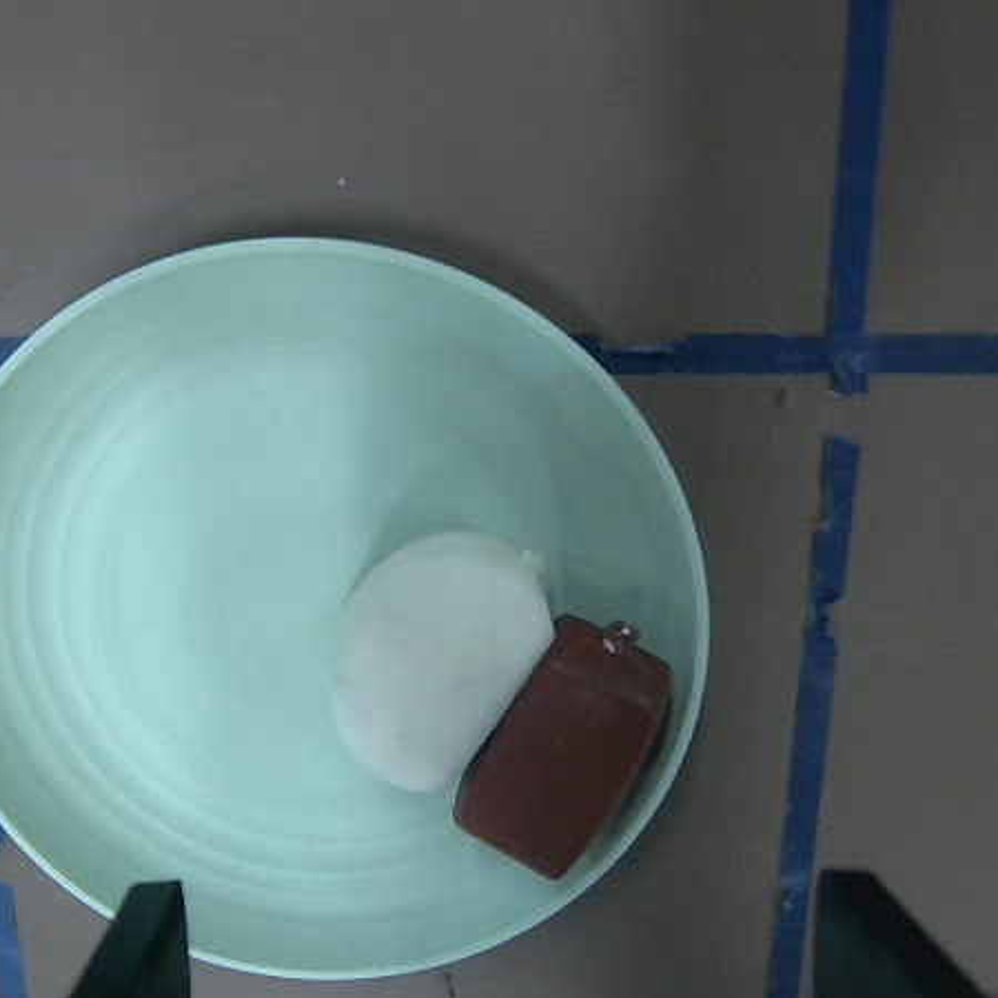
- white bun position in the image: (431, 655)
